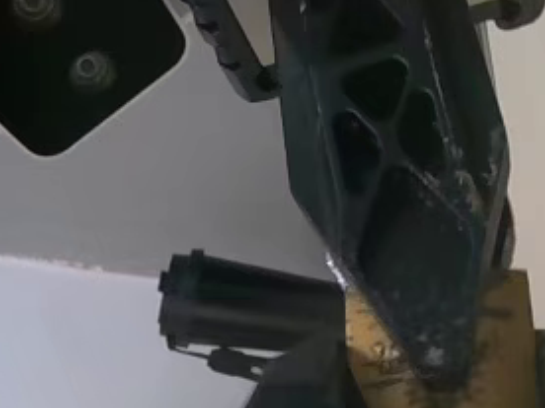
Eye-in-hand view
In this image, the depth of the brass padlock at (500, 399) is roughly 0.086 meters.
As far as I can tell, pixel (427, 22) is 0.104 meters from the camera.
Seen from the camera, pixel (131, 34) lies at a depth of 0.156 meters.
As far as I can tell, pixel (346, 75) is 0.104 meters from the camera.
Pixel (401, 205) lies at roughly 0.096 meters from the camera.
The z-distance from the camera to pixel (407, 351) is 0.088 meters.
The actual distance between pixel (346, 75) and the brass padlock at (500, 399) is close to 0.046 meters.
Measured from the camera, pixel (358, 28) is 0.108 meters away.
